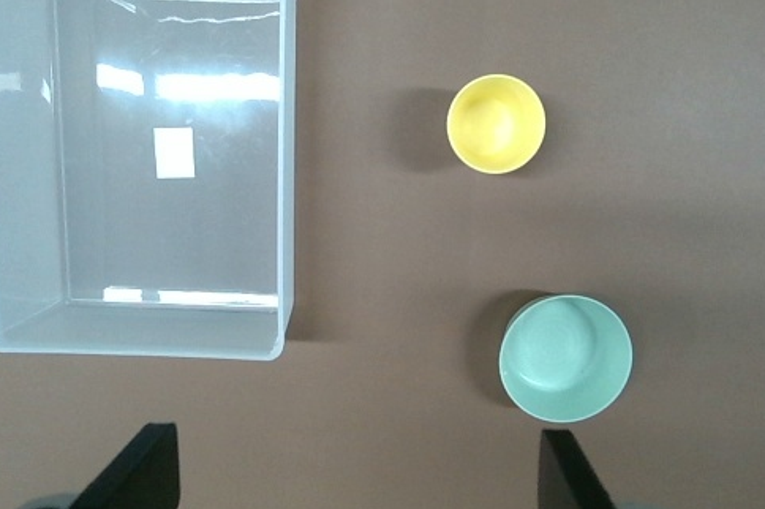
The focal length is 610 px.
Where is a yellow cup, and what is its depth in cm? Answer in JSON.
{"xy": [497, 113], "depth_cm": 55.3}
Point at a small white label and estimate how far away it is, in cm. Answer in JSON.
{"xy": [174, 141], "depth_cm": 56.2}
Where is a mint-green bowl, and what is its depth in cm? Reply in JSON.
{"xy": [568, 346], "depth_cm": 59.1}
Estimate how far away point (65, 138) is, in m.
0.562
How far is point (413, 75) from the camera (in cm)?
55.3
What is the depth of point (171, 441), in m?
0.148
